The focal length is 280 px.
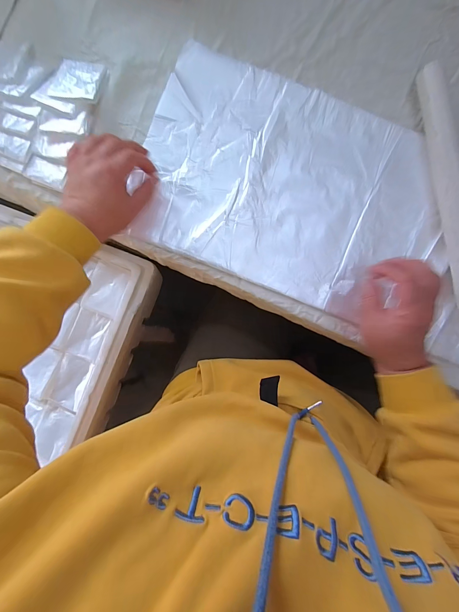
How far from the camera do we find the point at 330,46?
43.0cm

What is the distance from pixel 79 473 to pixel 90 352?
32.3 cm

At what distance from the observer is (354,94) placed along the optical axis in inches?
16.68

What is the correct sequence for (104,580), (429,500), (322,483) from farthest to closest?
1. (429,500)
2. (322,483)
3. (104,580)

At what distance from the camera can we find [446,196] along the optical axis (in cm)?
39.1

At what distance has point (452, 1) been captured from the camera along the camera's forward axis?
429 millimetres

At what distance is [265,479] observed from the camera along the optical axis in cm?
21.8

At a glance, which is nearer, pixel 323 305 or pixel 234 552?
pixel 234 552

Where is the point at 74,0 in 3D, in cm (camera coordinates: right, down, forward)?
(-23.7, -46.5, 42.1)

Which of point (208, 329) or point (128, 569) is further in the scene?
point (208, 329)

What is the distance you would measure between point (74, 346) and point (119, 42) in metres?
0.49

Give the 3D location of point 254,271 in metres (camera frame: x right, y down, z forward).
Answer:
(0.037, -0.051, 0.404)

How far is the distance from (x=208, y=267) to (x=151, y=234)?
96mm

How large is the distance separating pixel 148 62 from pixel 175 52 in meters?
0.04

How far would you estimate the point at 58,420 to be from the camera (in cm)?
48.6

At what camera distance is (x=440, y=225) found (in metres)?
0.40

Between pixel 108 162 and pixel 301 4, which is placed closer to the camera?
pixel 108 162

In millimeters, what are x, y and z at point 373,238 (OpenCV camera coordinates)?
(212, -100, 407)

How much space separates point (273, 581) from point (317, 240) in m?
0.38

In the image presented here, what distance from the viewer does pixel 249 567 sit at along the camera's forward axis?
153mm

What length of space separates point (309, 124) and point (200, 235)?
234mm

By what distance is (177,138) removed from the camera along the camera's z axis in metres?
0.41

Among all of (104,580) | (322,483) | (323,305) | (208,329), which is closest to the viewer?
(104,580)
